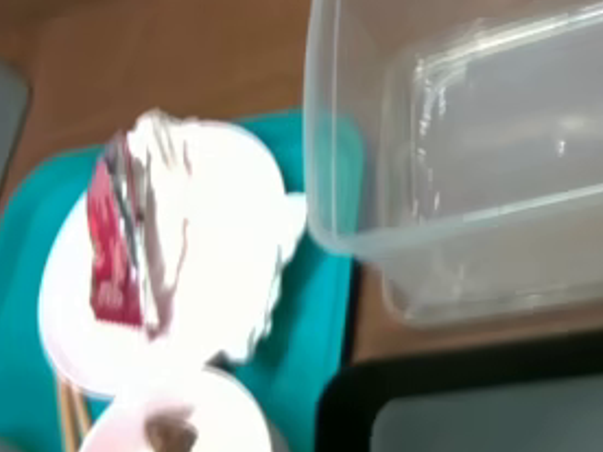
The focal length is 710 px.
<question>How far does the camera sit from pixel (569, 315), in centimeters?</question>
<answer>32.9</answer>
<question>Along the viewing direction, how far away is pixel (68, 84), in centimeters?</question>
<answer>65.1</answer>
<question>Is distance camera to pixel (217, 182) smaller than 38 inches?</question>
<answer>yes</answer>
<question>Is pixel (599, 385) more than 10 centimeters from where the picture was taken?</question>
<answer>yes</answer>
